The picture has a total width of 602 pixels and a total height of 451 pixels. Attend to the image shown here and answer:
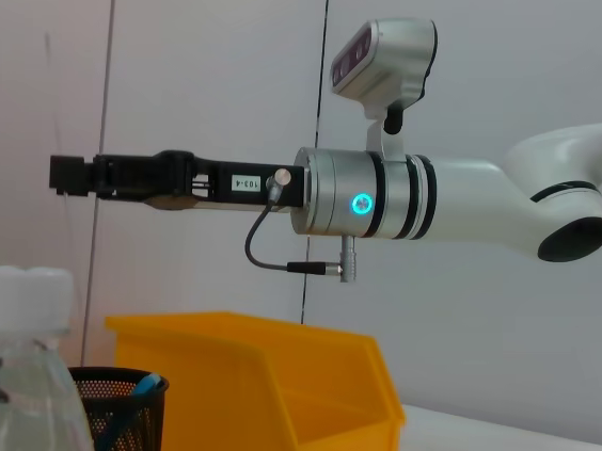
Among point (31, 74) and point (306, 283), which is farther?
point (306, 283)

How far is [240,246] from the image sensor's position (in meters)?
0.803

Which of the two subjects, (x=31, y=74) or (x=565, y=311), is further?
(x=565, y=311)

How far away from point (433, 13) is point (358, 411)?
591 millimetres

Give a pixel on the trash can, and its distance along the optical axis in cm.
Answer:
(267, 392), 43.6 cm

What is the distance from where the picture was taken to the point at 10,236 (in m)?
0.529

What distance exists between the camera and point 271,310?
2.857 feet

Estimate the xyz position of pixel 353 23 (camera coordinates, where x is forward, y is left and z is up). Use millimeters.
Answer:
(953, -76, 293)

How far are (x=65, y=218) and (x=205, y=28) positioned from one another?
0.926 ft

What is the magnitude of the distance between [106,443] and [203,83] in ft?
1.544

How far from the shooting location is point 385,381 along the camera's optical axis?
53.4 centimetres

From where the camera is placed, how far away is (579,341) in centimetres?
79.1

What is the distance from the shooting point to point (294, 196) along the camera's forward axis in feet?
1.443

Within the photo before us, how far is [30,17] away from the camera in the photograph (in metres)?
0.538

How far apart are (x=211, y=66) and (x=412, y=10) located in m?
0.333

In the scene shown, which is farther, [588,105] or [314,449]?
[588,105]

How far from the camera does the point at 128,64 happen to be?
630mm

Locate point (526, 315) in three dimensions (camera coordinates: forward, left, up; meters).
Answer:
(0.818, -0.281, -0.112)

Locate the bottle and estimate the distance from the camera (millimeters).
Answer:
(10, 403), 181 millimeters
